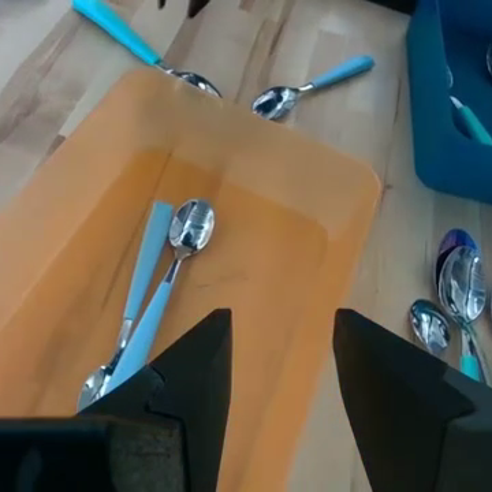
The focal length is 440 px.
1. For a narrow frame that holds only half the photo, left or right, which half should go in so the light-blue handle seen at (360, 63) is included?
(1) right (2) left
(1) right
2. Does the light-blue handle come after or before the image centre in a left-to-right scan?
(1) after (2) before
(1) after
